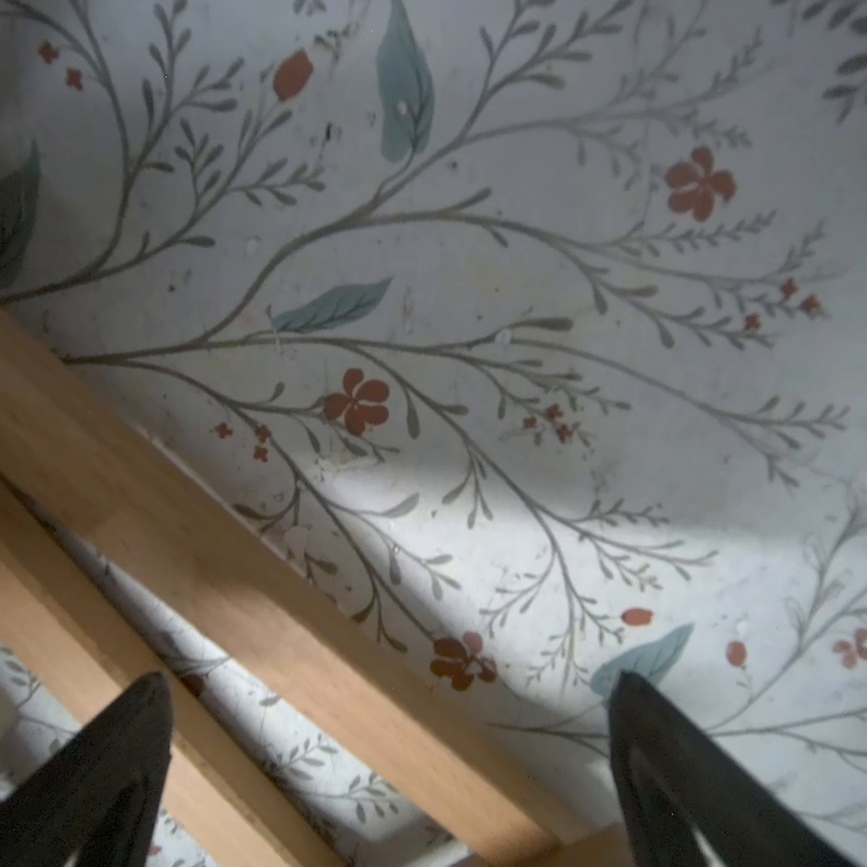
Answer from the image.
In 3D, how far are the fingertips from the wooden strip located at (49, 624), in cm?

8.8 centimetres

